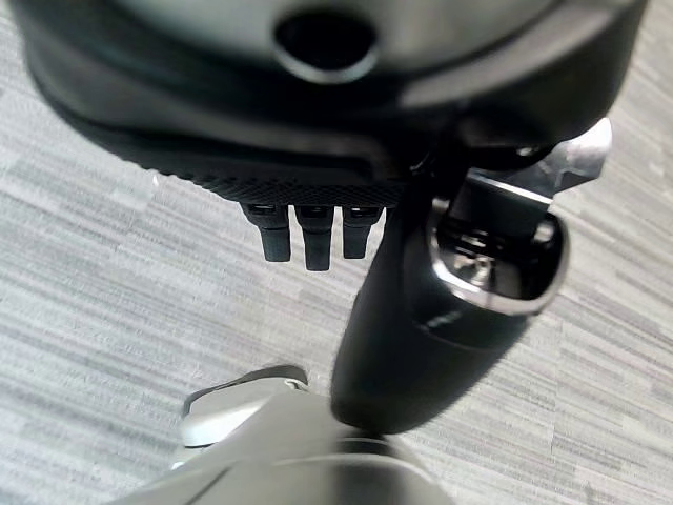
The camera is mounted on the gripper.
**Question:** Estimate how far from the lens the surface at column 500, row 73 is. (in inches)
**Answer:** 1.8

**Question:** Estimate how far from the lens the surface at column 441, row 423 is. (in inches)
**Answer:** 23.7

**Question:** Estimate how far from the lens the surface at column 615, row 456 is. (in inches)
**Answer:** 26.8

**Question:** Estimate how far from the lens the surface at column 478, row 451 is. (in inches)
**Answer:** 23.8

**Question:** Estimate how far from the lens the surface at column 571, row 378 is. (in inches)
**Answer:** 27.6

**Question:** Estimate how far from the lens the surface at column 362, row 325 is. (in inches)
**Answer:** 3.0

